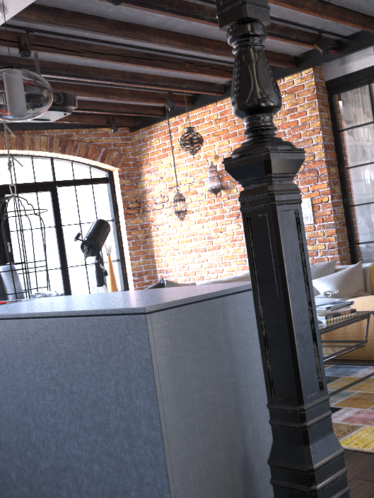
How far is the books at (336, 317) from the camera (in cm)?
414.9
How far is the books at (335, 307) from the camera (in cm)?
415.2
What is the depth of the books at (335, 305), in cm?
415.2
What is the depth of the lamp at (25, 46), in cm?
449.8
